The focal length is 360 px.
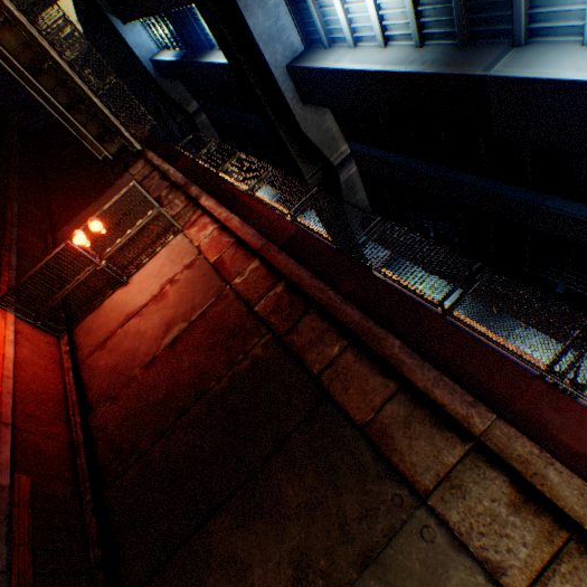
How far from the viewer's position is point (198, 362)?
26.3ft

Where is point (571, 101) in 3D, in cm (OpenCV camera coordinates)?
(676, -470, 856)

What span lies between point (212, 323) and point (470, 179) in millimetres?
15799

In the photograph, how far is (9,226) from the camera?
13990mm

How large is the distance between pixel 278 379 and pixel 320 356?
91 cm

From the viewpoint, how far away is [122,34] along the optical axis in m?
32.6

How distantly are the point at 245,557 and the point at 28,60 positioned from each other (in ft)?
67.5

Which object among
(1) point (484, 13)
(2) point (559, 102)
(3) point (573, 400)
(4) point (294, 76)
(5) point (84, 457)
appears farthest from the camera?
(4) point (294, 76)

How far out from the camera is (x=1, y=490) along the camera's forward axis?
5917 mm

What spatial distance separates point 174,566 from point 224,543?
36.4 inches

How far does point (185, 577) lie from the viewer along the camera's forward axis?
5.66 meters

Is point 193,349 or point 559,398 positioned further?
point 193,349

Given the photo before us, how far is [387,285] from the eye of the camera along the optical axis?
23.1ft

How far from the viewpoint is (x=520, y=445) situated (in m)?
4.50

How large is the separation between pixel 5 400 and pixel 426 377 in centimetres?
812

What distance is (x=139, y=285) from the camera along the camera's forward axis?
35.8 feet

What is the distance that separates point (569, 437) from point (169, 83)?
43.5m

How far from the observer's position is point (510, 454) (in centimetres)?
450

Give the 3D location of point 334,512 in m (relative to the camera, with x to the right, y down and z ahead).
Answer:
(0.57, 3.07, 5.21)

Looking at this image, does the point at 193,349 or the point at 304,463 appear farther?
the point at 193,349

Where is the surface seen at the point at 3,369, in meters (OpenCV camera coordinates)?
(-6.44, 1.67, 7.96)

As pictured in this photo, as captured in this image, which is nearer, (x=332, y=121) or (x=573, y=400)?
(x=573, y=400)

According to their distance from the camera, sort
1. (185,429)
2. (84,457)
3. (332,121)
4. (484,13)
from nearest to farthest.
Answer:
(185,429), (84,457), (484,13), (332,121)
